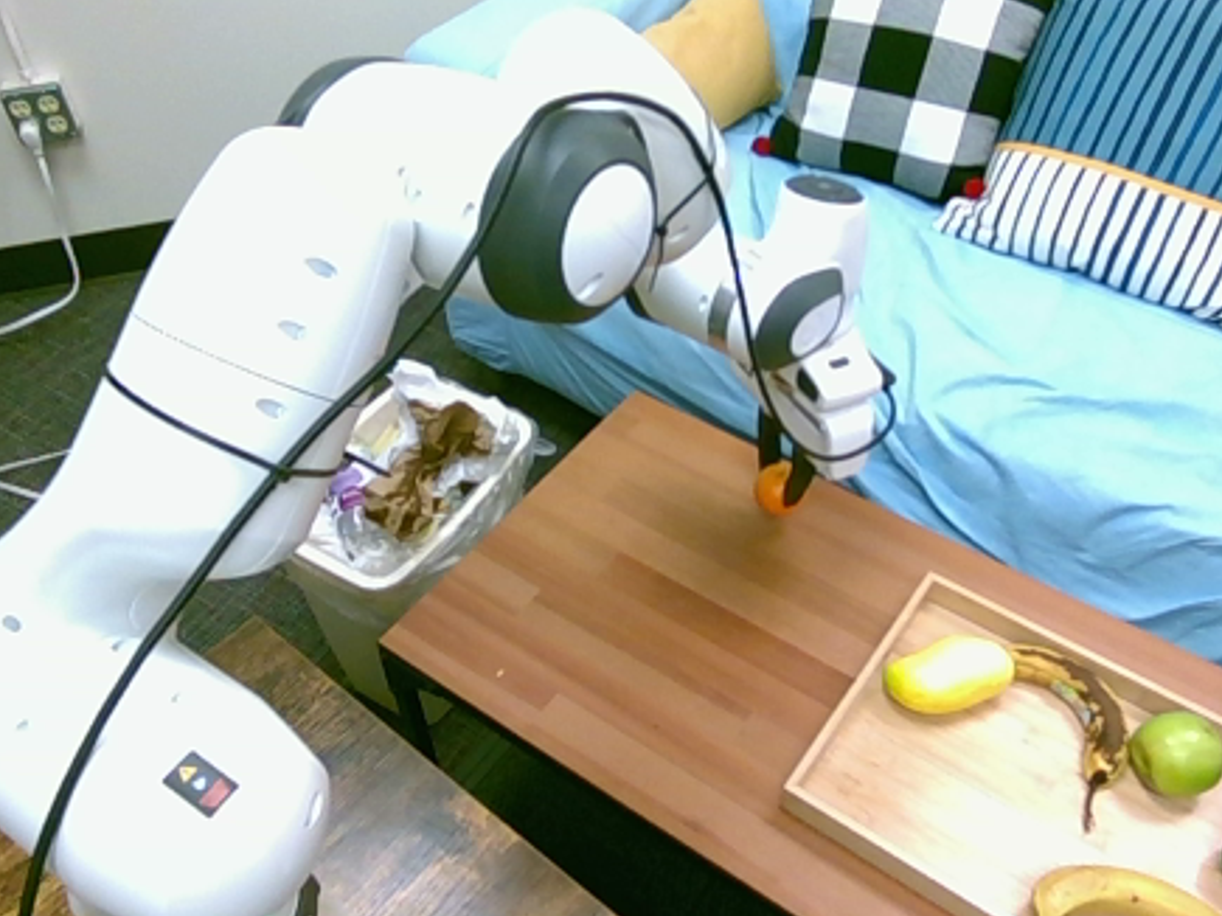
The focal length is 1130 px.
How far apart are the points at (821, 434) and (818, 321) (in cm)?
14.8
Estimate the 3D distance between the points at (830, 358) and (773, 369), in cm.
10.4
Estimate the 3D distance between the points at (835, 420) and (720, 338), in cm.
15.0
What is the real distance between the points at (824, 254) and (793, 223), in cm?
3.6
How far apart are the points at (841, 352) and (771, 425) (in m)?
0.152
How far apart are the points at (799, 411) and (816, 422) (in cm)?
2.6
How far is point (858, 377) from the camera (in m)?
1.011
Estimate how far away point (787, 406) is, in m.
1.093
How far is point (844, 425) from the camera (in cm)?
102.0
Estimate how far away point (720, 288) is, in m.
0.925
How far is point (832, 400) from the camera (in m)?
1.002
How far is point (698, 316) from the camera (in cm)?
94.1
